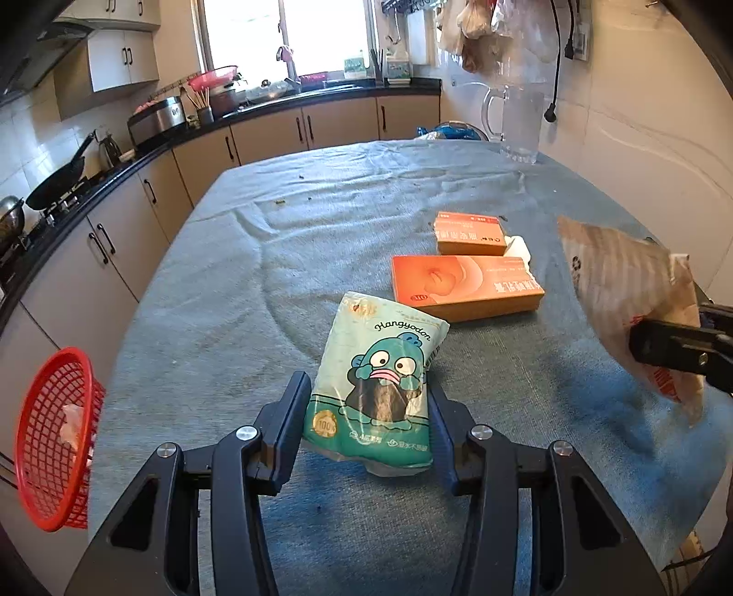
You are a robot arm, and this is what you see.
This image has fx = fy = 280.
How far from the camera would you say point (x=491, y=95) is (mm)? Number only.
380
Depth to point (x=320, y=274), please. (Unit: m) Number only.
0.220
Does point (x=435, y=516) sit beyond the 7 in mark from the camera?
no
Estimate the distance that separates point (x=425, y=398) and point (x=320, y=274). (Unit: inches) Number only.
5.7
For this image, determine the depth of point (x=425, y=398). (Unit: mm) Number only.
101
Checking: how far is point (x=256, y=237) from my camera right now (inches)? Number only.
10.7
